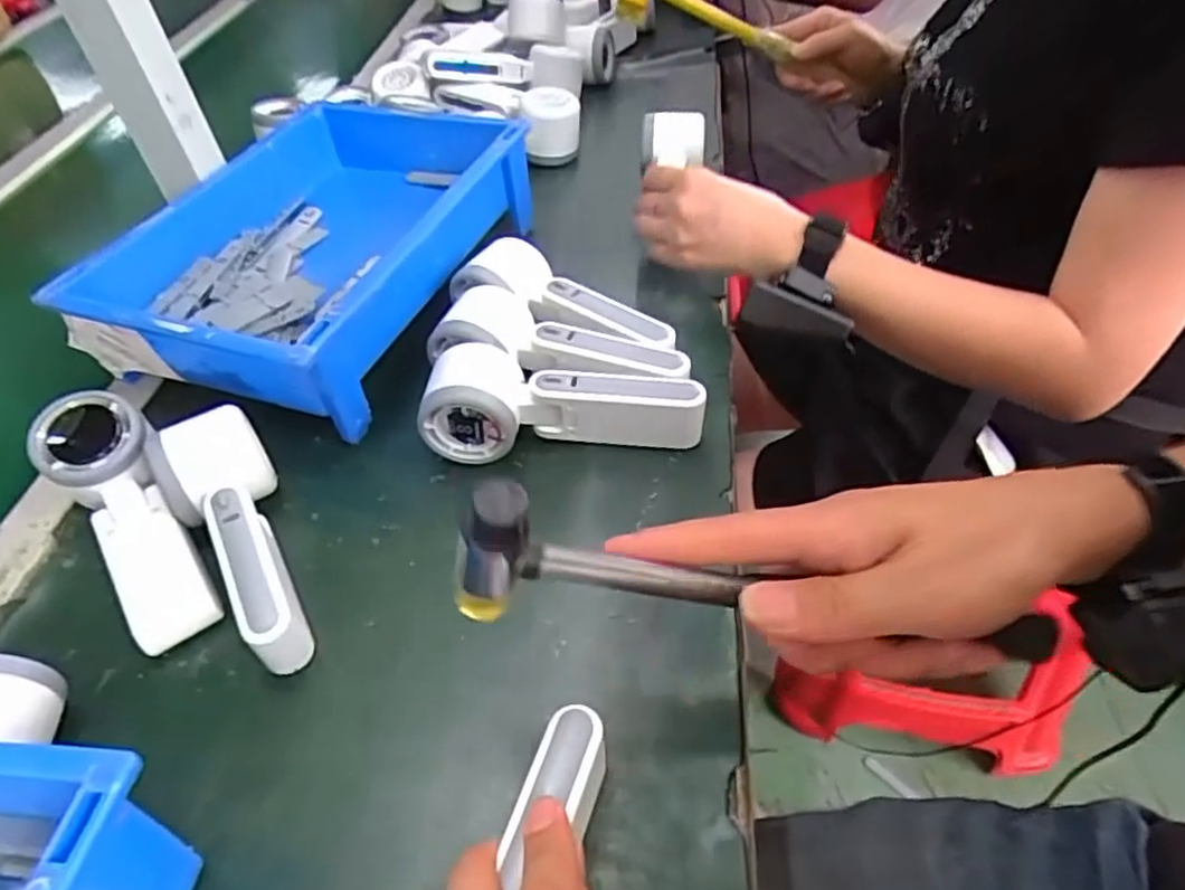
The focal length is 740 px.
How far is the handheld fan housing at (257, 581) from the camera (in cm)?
40.2
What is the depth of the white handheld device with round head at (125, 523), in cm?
41.7
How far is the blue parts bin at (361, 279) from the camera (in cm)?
56.5
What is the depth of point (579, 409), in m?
0.427
